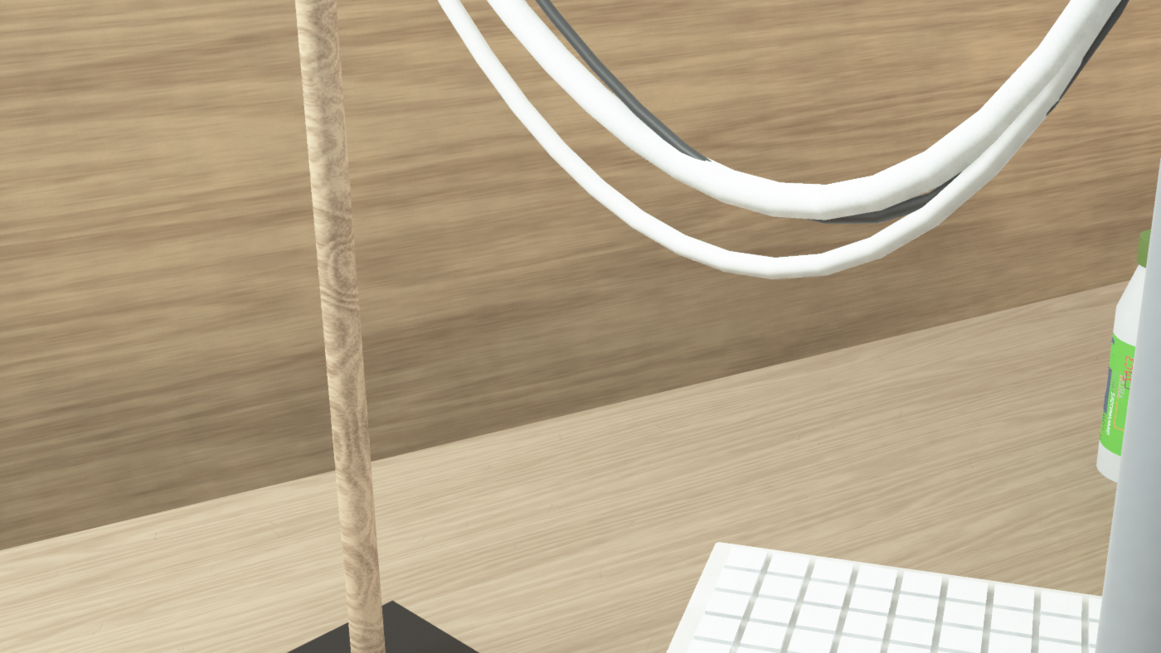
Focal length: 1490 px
* **closer: point (914, 613) or point (825, 292):** point (914, 613)
* **point (189, 649) depth estimate (centimetres):** 62.8
* **estimated depth of point (727, 554) (centimetres):** 66.5
